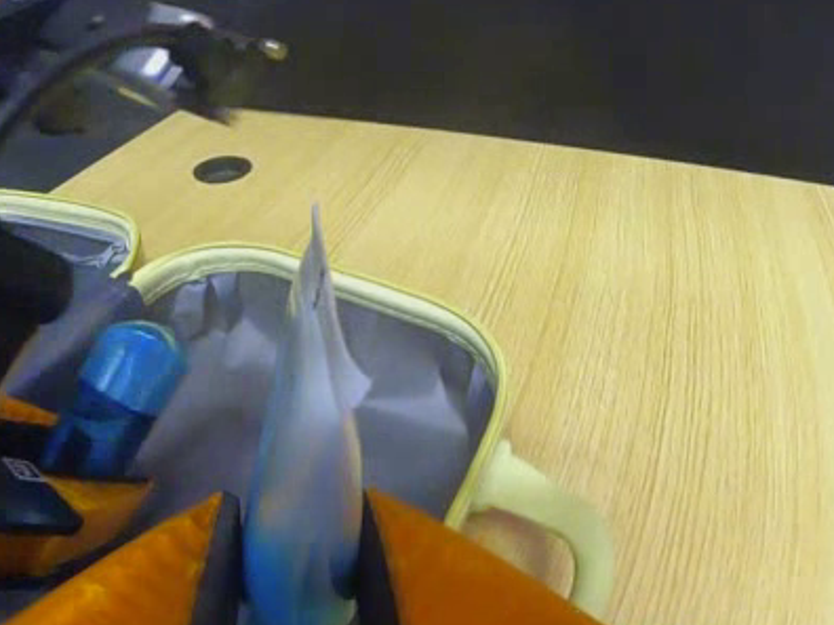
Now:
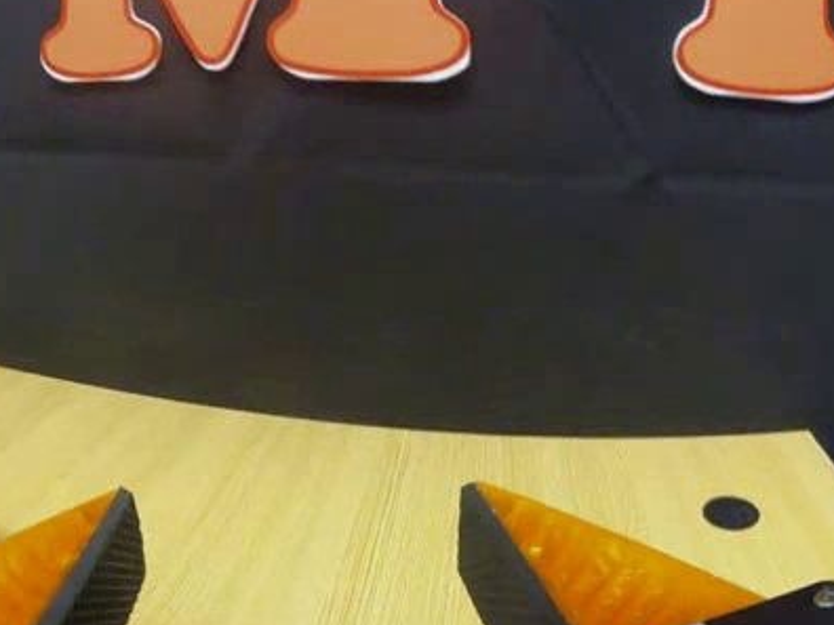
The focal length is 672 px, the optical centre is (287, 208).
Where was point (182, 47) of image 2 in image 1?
out of view
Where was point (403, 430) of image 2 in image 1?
[816, 184]
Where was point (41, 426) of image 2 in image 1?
[402, 183]
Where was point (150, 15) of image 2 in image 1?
out of view
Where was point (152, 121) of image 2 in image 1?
out of view
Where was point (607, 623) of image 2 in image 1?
on the gripper
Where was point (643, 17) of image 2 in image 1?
out of view
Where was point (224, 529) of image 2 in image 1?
[708, 289]
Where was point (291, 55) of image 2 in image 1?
out of view
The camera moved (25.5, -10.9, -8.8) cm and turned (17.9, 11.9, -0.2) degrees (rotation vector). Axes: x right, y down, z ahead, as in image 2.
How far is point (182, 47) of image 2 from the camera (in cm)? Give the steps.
Match in image 1: out of view, so can't triangulate
Depth by eye ≈ 51.9 cm
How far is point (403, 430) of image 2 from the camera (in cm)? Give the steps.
Match in image 1: (816, 184)
Lens distortion: too large to triangulate
Depth by eye ≈ 62.9 cm
